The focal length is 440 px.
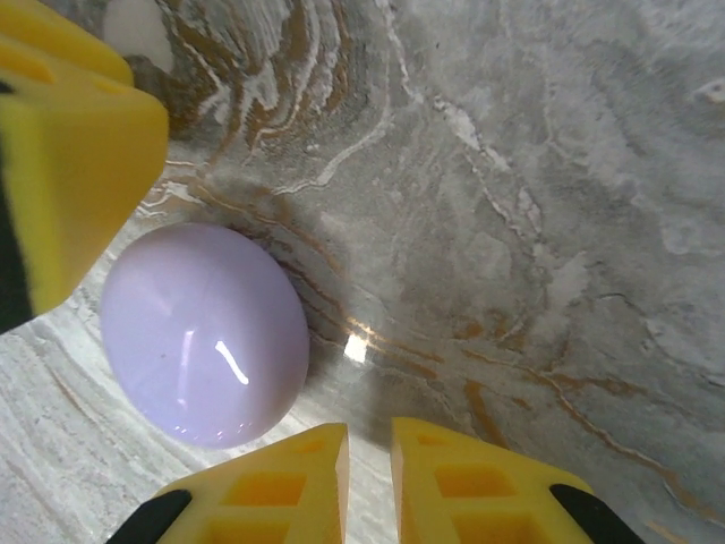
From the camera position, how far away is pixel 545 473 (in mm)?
67

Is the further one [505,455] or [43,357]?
[43,357]

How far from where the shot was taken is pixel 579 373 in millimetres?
77

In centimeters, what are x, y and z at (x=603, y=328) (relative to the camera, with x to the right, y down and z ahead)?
(4.0, 1.0, 7.4)

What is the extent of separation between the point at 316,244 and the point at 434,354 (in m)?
0.033

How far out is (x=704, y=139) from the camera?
63mm

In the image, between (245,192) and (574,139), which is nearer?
(574,139)

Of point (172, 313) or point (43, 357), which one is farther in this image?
point (43, 357)

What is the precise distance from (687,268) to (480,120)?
0.040 meters

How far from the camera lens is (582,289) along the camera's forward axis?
74 millimetres

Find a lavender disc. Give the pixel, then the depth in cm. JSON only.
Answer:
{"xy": [204, 334], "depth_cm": 8.2}

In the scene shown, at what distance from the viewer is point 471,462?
0.071 m

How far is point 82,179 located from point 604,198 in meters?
0.079

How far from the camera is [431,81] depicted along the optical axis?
0.249 ft

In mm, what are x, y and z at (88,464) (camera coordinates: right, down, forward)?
(-92, 64, 146)

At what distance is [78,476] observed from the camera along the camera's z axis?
5.91 inches

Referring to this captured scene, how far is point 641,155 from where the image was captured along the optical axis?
0.218 ft
